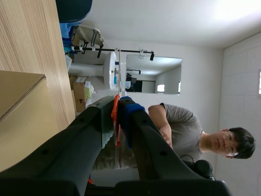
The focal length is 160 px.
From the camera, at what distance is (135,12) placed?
1585 millimetres

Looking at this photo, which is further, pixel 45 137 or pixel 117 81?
pixel 117 81

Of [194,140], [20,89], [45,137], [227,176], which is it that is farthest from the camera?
[227,176]

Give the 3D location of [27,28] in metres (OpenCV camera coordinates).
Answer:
(-0.194, -0.130, 0.299)

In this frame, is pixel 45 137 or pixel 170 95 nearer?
pixel 45 137

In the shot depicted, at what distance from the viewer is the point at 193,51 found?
7.761 feet

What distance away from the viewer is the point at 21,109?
136 millimetres

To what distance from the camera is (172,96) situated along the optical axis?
7.935ft

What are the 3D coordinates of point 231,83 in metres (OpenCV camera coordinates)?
(1.392, -0.195, 2.165)

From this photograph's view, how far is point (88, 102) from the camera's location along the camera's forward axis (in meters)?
2.176

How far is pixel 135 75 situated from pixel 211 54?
1208 millimetres

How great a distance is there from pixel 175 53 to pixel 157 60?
285mm

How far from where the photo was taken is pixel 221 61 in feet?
7.762

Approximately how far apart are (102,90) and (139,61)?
0.748 meters

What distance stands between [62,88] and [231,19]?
1.782 m

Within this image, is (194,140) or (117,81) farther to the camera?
(117,81)

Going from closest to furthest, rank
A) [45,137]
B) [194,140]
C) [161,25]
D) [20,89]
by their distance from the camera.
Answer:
[20,89]
[45,137]
[194,140]
[161,25]

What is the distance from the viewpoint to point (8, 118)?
122 mm

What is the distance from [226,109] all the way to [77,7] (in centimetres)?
237.8

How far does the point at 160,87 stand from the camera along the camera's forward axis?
263.6cm

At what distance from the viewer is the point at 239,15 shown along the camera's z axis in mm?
1474

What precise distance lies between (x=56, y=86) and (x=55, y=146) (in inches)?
16.47

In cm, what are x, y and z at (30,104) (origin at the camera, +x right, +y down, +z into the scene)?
(-9.2, 0.5, 14.8)
